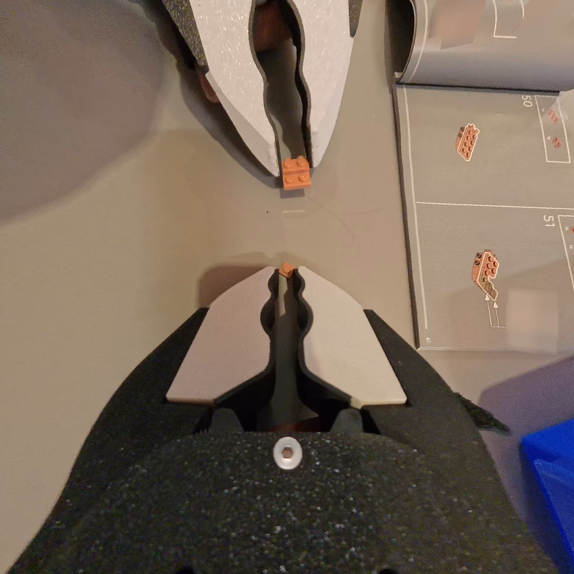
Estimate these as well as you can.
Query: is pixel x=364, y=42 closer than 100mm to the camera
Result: nope
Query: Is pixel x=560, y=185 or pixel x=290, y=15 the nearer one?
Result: pixel x=290, y=15
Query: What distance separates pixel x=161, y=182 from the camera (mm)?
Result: 156mm
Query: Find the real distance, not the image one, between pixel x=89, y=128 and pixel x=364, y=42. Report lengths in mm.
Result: 211mm
